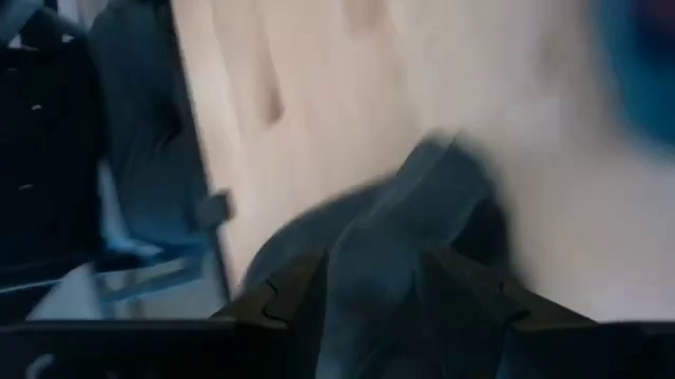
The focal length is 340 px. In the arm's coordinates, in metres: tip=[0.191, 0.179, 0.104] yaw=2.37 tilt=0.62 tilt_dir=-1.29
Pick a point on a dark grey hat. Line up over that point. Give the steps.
Dark grey hat: at (390, 242)
Where the gripper would land: (434, 223)
Offset right in the picture ≈ -0.019 m
Offset up in the picture ≈ -0.010 m
Picture right, in the arm's axes = (cos(yaw), sin(yaw)) = (cos(2.37), sin(2.37)) = (-0.717, 0.697)
Picture up, in the arm's axes = (-sin(yaw), cos(yaw)) = (-0.697, -0.717)
Move = offset right × picture right + offset up × picture up = -0.019 × (-0.717, 0.697) + (-0.010) × (-0.697, -0.717) = (0.021, -0.006) m
Target = tip + move = (0.191, 0.179) + (0.021, -0.006) = (0.212, 0.173) m
Length of the move = √(0.021² + (-0.006)²) = 0.022 m
Lined up before the move (within 0.02 m)? 0.022 ≥ 0.02, so no
